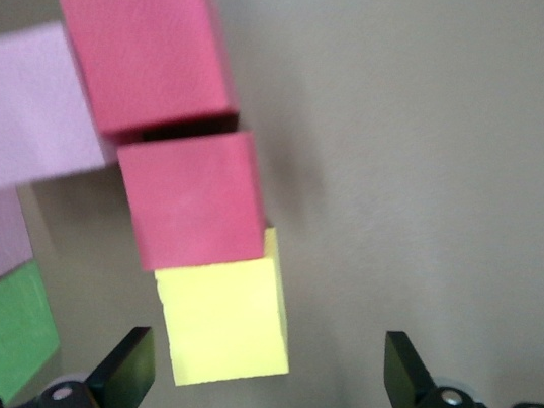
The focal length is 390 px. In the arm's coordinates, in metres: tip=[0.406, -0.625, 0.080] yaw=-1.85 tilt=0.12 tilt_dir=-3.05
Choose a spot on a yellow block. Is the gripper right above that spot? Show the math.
Yellow block: pixel (223, 314)
Going straight down, the gripper lands at: (271, 318)
Offset right in the picture: about -0.024 m
Offset up in the picture: about 0.004 m
Picture right, in the arm's axes = (cos(yaw), sin(yaw)) = (cos(-1.85), sin(-1.85)) = (-0.276, -0.961)
Picture up, in the arm's axes = (-sin(yaw), cos(yaw)) = (0.961, -0.276)
Move = offset right * picture right + offset up * picture up = -0.024 * (-0.276, -0.961) + 0.004 * (0.961, -0.276) = (0.010, 0.022) m
New position = tip + move = (0.406, -0.625) + (0.010, 0.022) = (0.416, -0.603) m
Distance to move = sqrt(0.010^2 + 0.022^2) = 0.024 m
Lined up (within 0.02 m)? 0.024 >= 0.02, so no
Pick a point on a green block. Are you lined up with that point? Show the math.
Green block: pixel (9, 325)
Going straight down, the gripper lands at: (271, 318)
Offset right in the picture: about -0.145 m
Offset up in the picture: about -0.012 m
Picture right, in the arm's axes = (cos(yaw), sin(yaw)) = (cos(-1.85), sin(-1.85)) = (-0.276, -0.961)
Picture up, in the arm's axes = (-sin(yaw), cos(yaw)) = (0.961, -0.276)
Move = offset right * picture right + offset up * picture up = -0.145 * (-0.276, -0.961) + (-0.012) * (0.961, -0.276) = (0.028, 0.143) m
New position = tip + move = (0.406, -0.625) + (0.028, 0.143) = (0.434, -0.482) m
Distance to move = sqrt(0.028^2 + 0.143^2) = 0.146 m
Lined up (within 0.02 m)? 0.146 >= 0.02, so no
